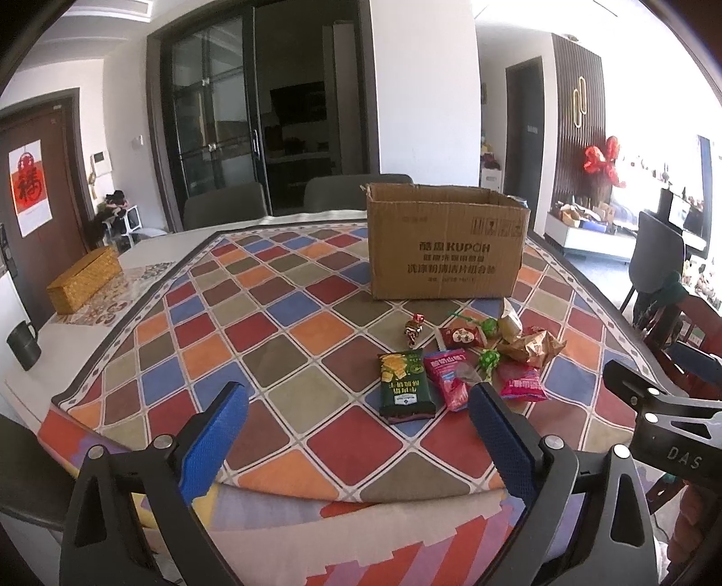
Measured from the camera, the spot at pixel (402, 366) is 0.9 feet away.
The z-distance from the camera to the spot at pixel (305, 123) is 8.7 feet.
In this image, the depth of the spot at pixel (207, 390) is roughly 0.9 feet.
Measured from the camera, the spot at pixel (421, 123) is 4.1 feet away.
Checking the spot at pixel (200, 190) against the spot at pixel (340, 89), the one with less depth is the spot at pixel (340, 89).
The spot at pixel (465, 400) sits 0.8 feet from the camera.
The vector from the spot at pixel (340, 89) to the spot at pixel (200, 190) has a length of 3.9 feet.
